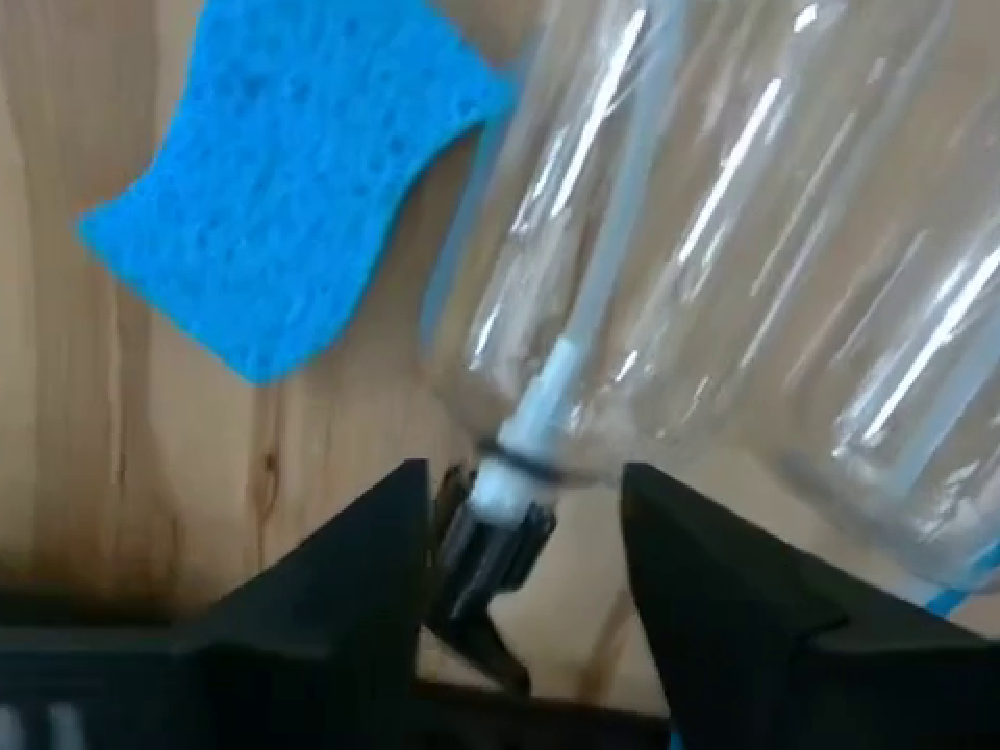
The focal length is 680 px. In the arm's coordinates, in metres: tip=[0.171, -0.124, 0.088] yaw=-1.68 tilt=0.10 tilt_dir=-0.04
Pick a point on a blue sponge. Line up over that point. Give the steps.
Blue sponge: at (338, 84)
Spot straight below the gripper: (522, 415)
Offset right in the picture ~ -0.043 m
Offset up in the picture ~ 0.075 m
Picture right, in the arm's axes = (cos(yaw), sin(yaw)) = (cos(-1.68), sin(-1.68)) = (-0.109, -0.994)
Picture up, in the arm's axes = (-sin(yaw), cos(yaw)) = (0.994, -0.109)
Move = offset right * picture right + offset up * picture up = -0.043 * (-0.109, -0.994) + 0.075 * (0.994, -0.109) = (0.079, 0.035) m
Goal = tip + move = (0.171, -0.124) + (0.079, 0.035) = (0.250, -0.089) m
Length of the move = sqrt(0.079**2 + 0.035**2) = 0.086 m
Lined up before moving (within 0.02 m)? 0.086 >= 0.02, so no
